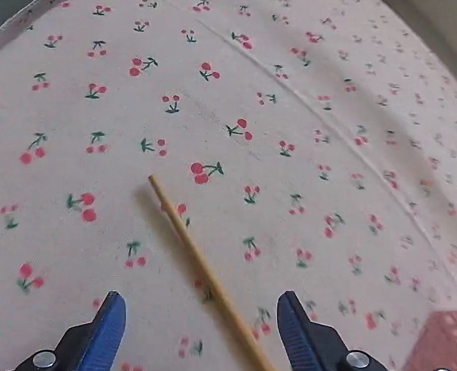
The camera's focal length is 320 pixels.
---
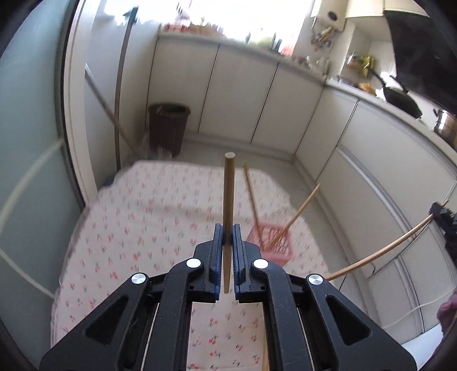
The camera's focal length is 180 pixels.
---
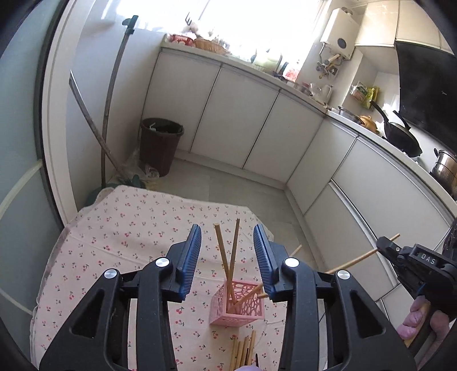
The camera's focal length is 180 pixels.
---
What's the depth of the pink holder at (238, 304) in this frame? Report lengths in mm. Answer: Around 279 millimetres.
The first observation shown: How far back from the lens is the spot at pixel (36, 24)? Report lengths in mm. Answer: Around 157 millimetres.
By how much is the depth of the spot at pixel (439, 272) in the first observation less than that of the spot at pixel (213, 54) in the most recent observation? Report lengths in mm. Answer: 594 millimetres.
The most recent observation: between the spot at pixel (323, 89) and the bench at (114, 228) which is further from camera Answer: The spot at pixel (323, 89).
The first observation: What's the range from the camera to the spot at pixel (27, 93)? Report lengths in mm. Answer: Around 146 millimetres.
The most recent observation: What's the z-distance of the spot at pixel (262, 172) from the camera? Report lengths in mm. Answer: Around 1345 millimetres.
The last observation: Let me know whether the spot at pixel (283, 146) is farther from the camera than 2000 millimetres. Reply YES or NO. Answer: NO.
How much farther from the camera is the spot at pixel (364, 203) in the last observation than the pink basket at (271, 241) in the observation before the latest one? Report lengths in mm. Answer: 333 millimetres.
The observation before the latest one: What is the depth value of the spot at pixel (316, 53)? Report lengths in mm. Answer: Around 1230 millimetres.
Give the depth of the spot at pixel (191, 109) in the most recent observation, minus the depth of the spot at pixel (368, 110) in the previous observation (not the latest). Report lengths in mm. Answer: 363 millimetres.
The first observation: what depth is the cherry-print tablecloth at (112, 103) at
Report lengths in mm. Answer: Around 162 millimetres.
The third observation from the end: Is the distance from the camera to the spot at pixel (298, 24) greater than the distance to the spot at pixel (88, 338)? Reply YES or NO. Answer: YES.
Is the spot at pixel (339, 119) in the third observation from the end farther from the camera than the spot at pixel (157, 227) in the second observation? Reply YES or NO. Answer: NO.
